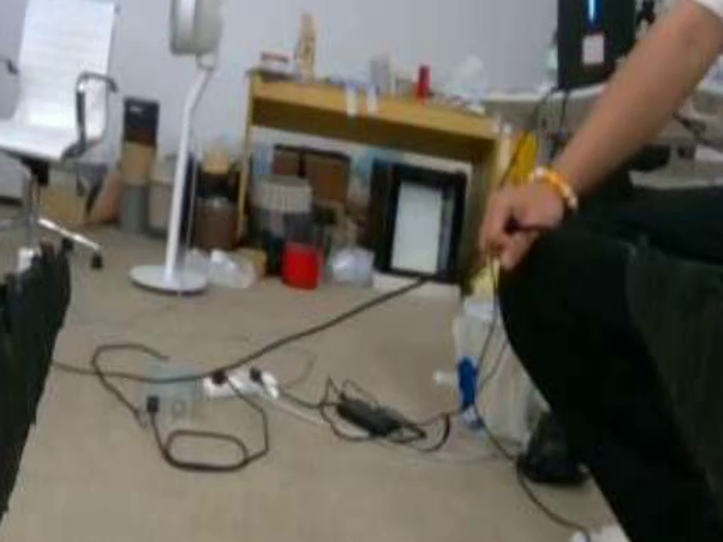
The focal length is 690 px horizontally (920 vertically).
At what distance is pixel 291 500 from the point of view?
143.5 centimetres

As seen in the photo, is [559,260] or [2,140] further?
[2,140]

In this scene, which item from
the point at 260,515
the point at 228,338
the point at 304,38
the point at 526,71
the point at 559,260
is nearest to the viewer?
the point at 559,260

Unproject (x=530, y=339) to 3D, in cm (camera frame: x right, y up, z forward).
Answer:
(21.9, -6.6, 91.8)

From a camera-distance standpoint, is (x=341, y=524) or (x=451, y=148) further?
(x=451, y=148)

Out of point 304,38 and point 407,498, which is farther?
point 304,38

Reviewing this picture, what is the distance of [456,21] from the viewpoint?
15.565 ft

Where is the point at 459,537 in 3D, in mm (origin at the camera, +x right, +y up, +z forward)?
(201, -411, 1439)

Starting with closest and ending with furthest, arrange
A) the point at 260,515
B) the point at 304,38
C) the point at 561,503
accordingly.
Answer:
the point at 260,515
the point at 561,503
the point at 304,38

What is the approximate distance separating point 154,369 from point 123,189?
7.067 feet

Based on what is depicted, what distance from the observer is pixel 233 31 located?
4418 mm

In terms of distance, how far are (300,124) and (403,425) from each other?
2.203 metres

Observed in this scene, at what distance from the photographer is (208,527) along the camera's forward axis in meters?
1.282

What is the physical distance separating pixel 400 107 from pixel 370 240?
0.579 meters

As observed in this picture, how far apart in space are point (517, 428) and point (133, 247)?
2219mm

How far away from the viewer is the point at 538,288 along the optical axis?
87.6cm

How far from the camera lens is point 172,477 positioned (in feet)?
4.670

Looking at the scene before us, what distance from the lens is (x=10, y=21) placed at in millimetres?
4124

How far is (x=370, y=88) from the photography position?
12.469ft

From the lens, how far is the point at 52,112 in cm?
296.3

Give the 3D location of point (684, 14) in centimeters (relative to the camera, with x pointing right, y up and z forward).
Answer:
(42.3, 25.4, 94.6)

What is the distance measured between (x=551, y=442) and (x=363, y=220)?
2.649 m

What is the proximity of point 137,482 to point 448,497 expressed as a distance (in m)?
0.692
